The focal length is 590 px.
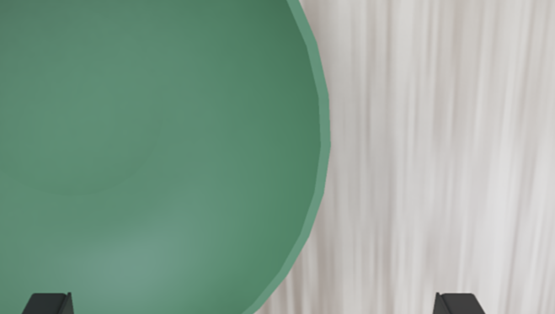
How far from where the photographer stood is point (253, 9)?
18.1 centimetres

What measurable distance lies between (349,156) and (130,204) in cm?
8.7

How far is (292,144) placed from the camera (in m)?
0.193

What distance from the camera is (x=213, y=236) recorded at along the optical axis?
21.8 cm

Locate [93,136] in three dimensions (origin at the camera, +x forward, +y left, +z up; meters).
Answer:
(0.217, 0.068, 0.007)

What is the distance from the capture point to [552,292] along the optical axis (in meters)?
0.266

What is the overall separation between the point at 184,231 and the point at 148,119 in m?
0.044

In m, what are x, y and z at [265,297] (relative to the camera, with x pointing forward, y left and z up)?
(0.195, 0.004, -0.047)

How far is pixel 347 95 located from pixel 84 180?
10.4cm

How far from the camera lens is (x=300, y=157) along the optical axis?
190 millimetres

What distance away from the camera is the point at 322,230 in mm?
244

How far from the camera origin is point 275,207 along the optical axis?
0.662ft

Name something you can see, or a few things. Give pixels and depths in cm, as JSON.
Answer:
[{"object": "bowl", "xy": [98, 157], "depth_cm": 22.0}]

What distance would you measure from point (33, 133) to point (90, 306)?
6.8cm

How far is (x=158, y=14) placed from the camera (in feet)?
0.660
